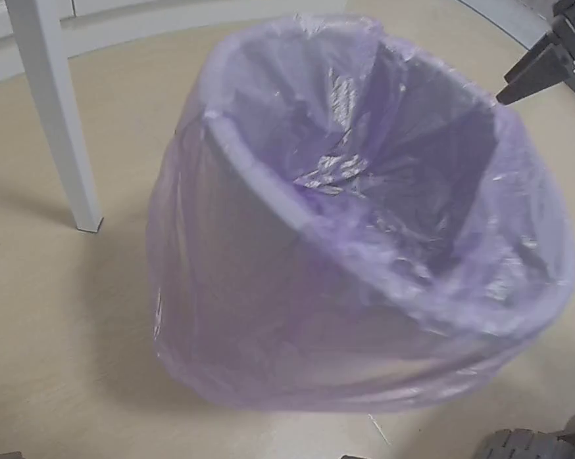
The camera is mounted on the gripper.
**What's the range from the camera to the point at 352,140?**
approx. 28.4 centimetres

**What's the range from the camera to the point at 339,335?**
approx. 13.5 centimetres

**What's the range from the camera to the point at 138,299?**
approx. 32.0 centimetres

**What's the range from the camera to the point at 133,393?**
approx. 26.4 centimetres

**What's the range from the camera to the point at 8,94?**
approx. 45.6 centimetres

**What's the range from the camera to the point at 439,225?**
approx. 25.5 centimetres

